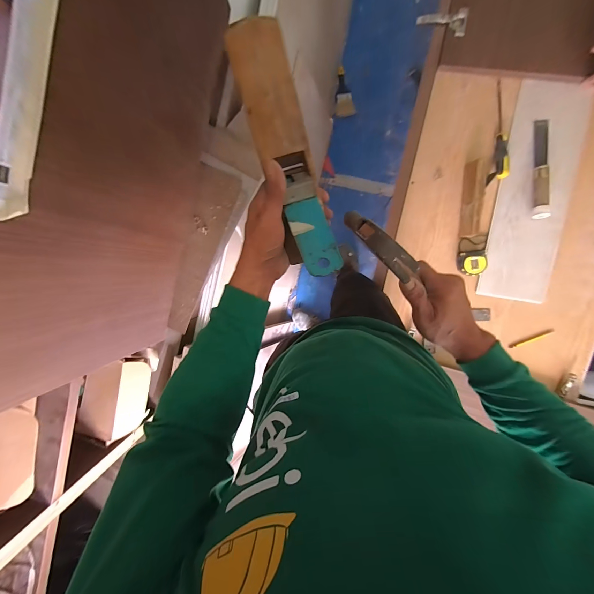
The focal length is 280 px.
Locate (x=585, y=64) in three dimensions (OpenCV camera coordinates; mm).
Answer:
(721, -583, 686)

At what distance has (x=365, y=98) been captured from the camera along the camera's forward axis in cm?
135.2

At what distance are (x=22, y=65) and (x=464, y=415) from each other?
557 mm

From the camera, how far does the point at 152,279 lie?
61.7 cm

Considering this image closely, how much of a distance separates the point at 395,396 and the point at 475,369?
0.563 ft

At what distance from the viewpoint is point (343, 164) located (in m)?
1.38

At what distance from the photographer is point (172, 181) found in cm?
57.9

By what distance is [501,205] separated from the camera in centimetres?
74.7

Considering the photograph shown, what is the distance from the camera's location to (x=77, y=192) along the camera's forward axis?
386 mm

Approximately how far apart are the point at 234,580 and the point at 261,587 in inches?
0.71

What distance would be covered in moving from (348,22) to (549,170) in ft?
3.90

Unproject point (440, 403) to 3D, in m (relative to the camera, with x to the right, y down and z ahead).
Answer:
(0.144, 0.107, 0.276)

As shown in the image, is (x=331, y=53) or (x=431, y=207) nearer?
(x=431, y=207)

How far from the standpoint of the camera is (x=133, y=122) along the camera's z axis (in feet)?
1.48

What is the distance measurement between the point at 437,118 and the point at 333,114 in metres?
0.75

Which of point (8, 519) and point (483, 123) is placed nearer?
point (8, 519)

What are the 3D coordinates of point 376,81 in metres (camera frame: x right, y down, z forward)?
(0.388, -1.049, 1.333)

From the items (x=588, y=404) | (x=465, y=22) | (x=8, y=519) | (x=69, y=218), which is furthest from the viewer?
(x=588, y=404)

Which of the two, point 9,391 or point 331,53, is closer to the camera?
point 9,391

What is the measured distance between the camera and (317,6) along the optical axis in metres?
1.01

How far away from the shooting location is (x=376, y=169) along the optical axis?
136.5 cm

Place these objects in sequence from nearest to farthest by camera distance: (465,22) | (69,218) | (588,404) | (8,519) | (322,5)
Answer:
(69,218), (8,519), (465,22), (322,5), (588,404)

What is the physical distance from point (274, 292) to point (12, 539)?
1.10 metres
